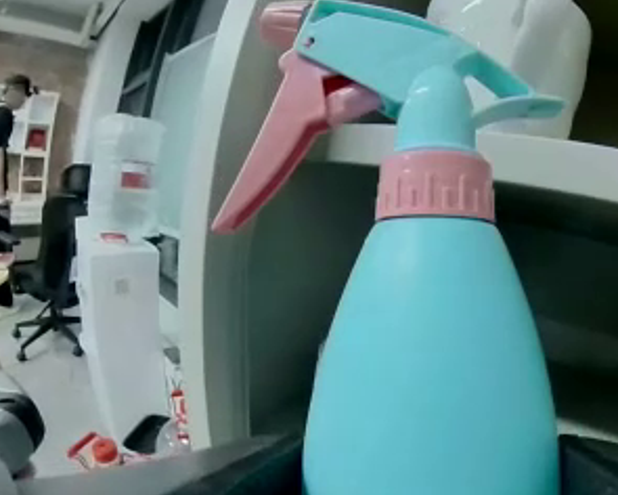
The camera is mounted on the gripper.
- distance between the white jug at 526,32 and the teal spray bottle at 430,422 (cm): 13
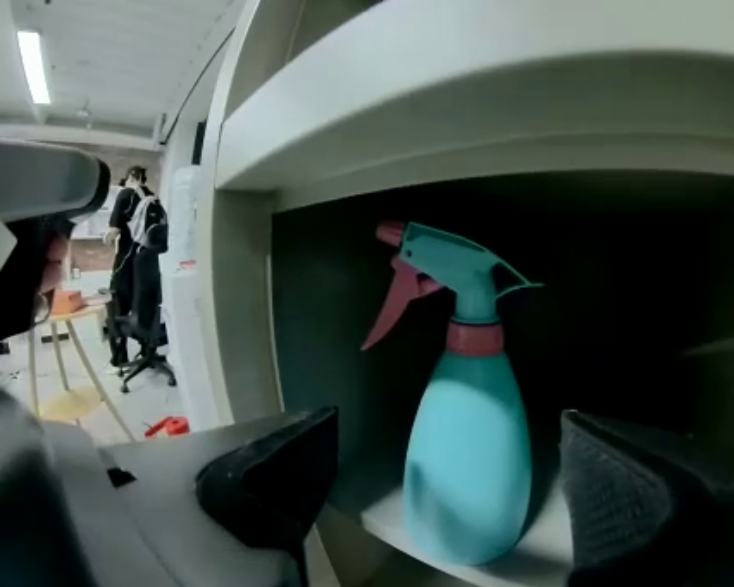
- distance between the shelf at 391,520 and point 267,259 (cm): 19
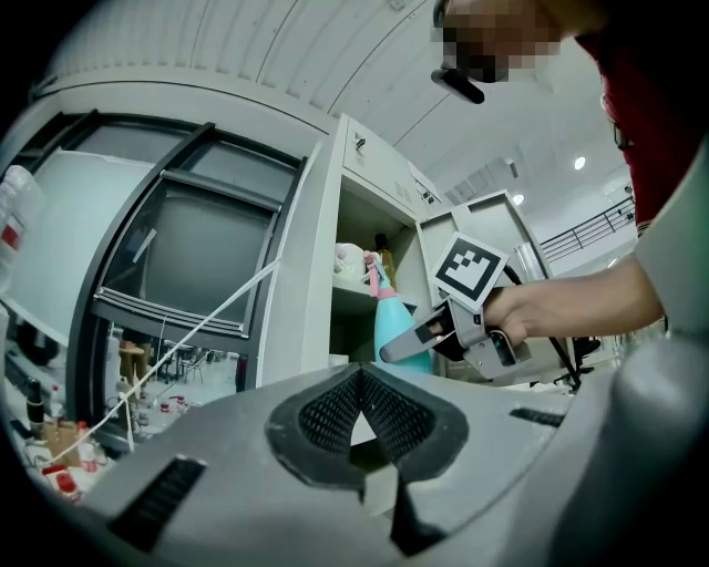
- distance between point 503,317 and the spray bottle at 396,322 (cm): 14
